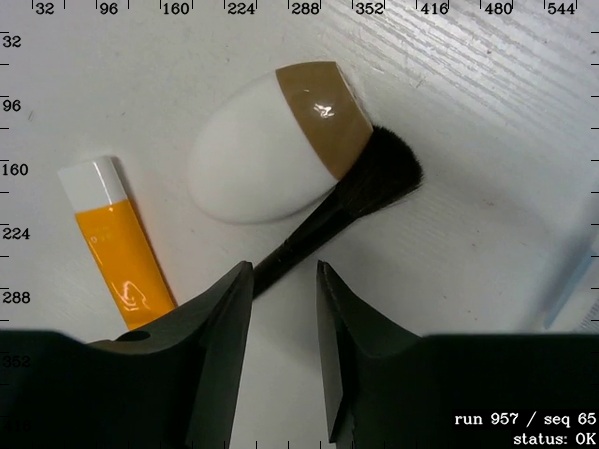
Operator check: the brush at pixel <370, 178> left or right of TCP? right
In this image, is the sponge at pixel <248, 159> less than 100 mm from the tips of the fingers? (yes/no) yes
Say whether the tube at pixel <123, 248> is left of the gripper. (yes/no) yes
